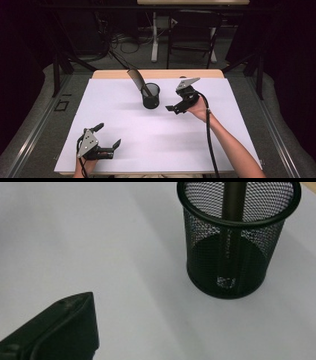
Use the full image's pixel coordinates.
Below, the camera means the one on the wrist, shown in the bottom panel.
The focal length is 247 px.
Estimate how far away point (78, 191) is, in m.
0.336
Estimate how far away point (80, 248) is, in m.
0.279
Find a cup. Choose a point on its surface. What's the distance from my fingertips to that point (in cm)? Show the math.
Where the fingertips would meet: at (215, 305), depth ≈ 11.2 cm
Cup: at (237, 235), depth ≈ 16.7 cm
Forward = object depth - fingertip depth = 16.7 - 11.2 = 5.5 cm
Right of the fingertips ≈ 2.0 cm
Down from the fingertips ≈ -4.3 cm
Straight-line distance = √(forward² + right² + down²) = √(5.5² + 2.0² + (-4.3)²) = 7.3 cm
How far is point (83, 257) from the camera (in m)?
0.272
